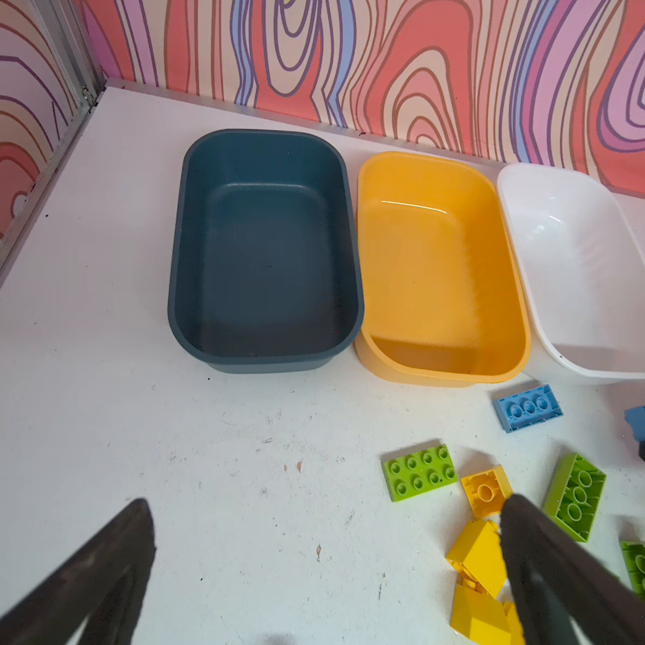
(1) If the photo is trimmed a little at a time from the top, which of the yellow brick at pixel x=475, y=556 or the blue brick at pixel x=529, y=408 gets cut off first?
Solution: The blue brick
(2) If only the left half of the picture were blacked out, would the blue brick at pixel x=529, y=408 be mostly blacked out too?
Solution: No
